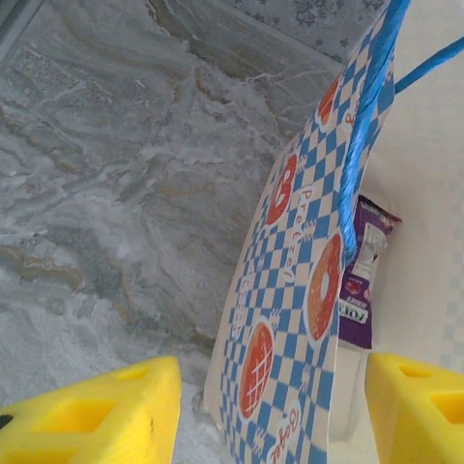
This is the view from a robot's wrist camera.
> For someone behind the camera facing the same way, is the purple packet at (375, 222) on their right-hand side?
yes
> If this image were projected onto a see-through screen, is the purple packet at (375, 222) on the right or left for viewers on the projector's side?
right
